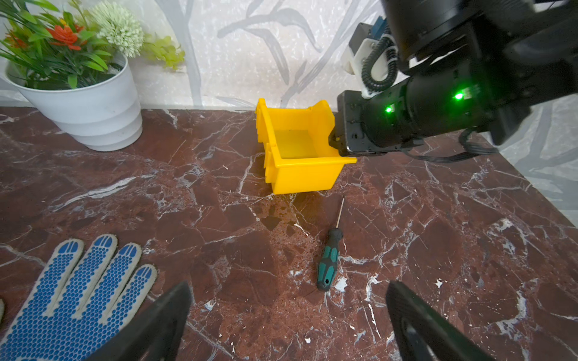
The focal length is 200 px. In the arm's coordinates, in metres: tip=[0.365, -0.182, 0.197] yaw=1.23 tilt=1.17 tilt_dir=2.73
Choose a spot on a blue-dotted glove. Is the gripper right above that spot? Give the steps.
Blue-dotted glove: at (77, 309)
Where the gripper would land: (258, 335)
Error right in the image ≈ -0.195 m
Error up in the image ≈ 0.020 m
Image right, in the arm's axes = (cos(yaw), sin(yaw)) = (cos(1.23), sin(1.23)) = (0.334, 0.942)
Image up, in the arm's axes = (-sin(yaw), cos(yaw)) = (-0.942, 0.334)
Move = error right × image right + error up × image up = -0.195 × (0.334, 0.942) + 0.020 × (-0.942, 0.334) = (-0.084, -0.177) m
Goal = tip + move = (0.365, -0.182) + (-0.084, -0.177) = (0.281, -0.359) m
Distance to move = √((-0.084)² + (-0.177)²) = 0.196 m
Lined up (within 0.02 m)? 0.196 ≥ 0.02, so no
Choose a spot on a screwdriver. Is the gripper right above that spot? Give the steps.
Screwdriver: at (328, 263)
Where the gripper would land: (258, 335)
Error right in the image ≈ 0.084 m
Error up in the image ≈ 0.071 m
Image right, in the arm's axes = (cos(yaw), sin(yaw)) = (cos(1.23), sin(1.23)) = (0.334, 0.942)
Image up, in the arm's axes = (-sin(yaw), cos(yaw)) = (-0.942, 0.334)
Move = error right × image right + error up × image up = 0.084 × (0.334, 0.942) + 0.071 × (-0.942, 0.334) = (-0.039, 0.103) m
Goal = tip + move = (0.365, -0.182) + (-0.039, 0.103) = (0.326, -0.079) m
Distance to move = √((-0.039)² + 0.103²) = 0.110 m
Lined up (within 0.02 m)? 0.110 ≥ 0.02, so no
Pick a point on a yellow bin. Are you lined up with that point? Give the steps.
Yellow bin: at (303, 164)
Where the gripper would land: (258, 335)
Error right in the image ≈ 0.042 m
Error up in the image ≈ 0.173 m
Image right, in the arm's axes = (cos(yaw), sin(yaw)) = (cos(1.23), sin(1.23)) = (0.334, 0.942)
Image up, in the arm's axes = (-sin(yaw), cos(yaw)) = (-0.942, 0.334)
Move = error right × image right + error up × image up = 0.042 × (0.334, 0.942) + 0.173 × (-0.942, 0.334) = (-0.149, 0.097) m
Goal = tip + move = (0.365, -0.182) + (-0.149, 0.097) = (0.216, -0.085) m
Distance to move = √((-0.149)² + 0.097²) = 0.178 m
Lined up (within 0.02 m)? 0.178 ≥ 0.02, so no
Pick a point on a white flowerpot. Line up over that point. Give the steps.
White flowerpot: at (95, 112)
Where the gripper would land: (258, 335)
Error right in the image ≈ -0.247 m
Error up in the image ≈ 0.224 m
Image right, in the arm's axes = (cos(yaw), sin(yaw)) = (cos(1.23), sin(1.23)) = (0.334, 0.942)
Image up, in the arm's axes = (-sin(yaw), cos(yaw)) = (-0.942, 0.334)
Move = error right × image right + error up × image up = -0.247 × (0.334, 0.942) + 0.224 × (-0.942, 0.334) = (-0.294, -0.158) m
Goal = tip + move = (0.365, -0.182) + (-0.294, -0.158) = (0.071, -0.340) m
Distance to move = √((-0.294)² + (-0.158)²) = 0.334 m
Lined up already (within 0.02 m)? 0.334 ≥ 0.02, so no
